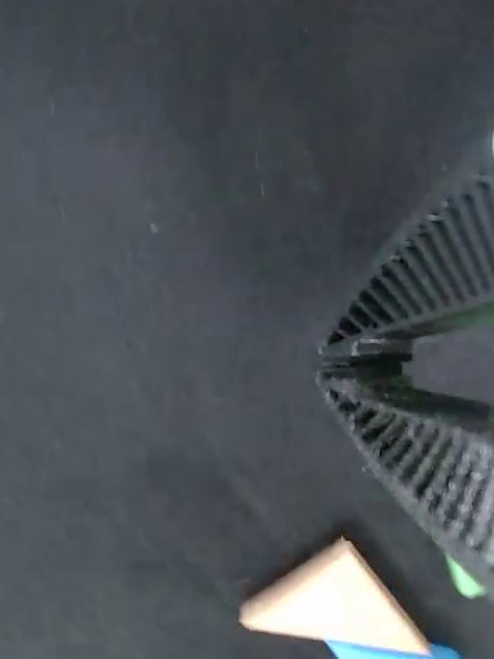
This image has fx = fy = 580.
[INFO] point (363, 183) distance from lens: 0.148 m
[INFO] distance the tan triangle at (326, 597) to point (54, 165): 0.132 m
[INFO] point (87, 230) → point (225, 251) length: 0.037 m
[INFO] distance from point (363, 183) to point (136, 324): 0.070 m
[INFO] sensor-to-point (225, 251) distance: 0.152 m
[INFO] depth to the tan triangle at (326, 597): 0.151 m
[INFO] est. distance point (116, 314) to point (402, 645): 0.113 m
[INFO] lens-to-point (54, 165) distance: 0.153 m
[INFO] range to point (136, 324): 0.156 m
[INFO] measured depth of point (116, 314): 0.156 m
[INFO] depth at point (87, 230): 0.154 m
